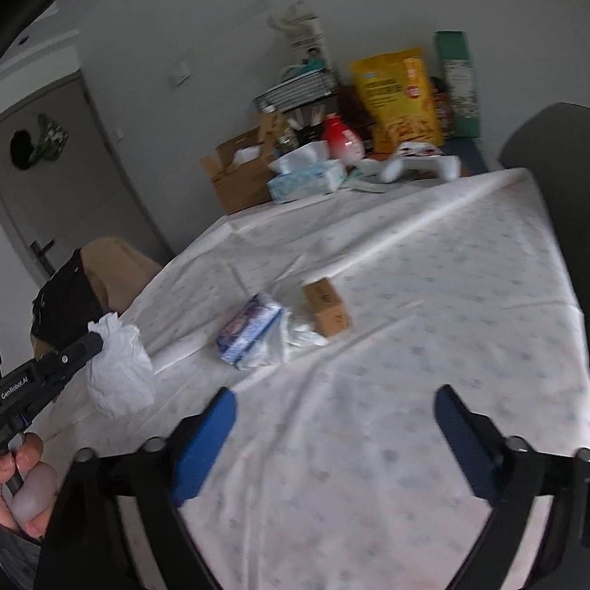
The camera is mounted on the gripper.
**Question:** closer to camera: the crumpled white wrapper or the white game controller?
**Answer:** The crumpled white wrapper

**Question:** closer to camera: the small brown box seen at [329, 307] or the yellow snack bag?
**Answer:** The small brown box

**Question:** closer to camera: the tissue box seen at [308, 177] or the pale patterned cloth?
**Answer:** The pale patterned cloth

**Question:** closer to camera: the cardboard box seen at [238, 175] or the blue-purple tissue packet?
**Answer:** The blue-purple tissue packet

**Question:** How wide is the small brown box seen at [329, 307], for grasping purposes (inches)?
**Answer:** 1.1 in

